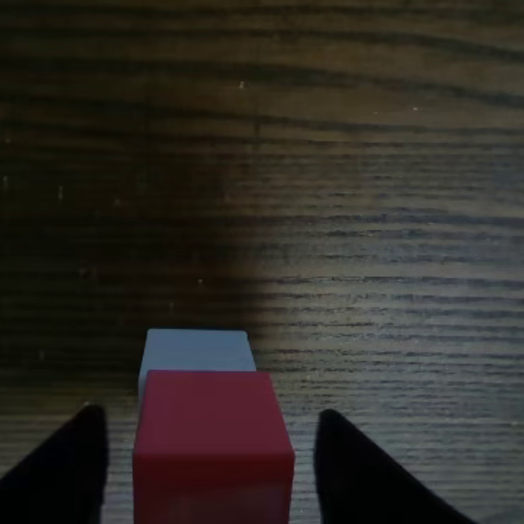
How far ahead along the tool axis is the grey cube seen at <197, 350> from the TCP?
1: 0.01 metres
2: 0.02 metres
2
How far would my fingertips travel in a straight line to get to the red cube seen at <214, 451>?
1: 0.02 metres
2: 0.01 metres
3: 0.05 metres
1
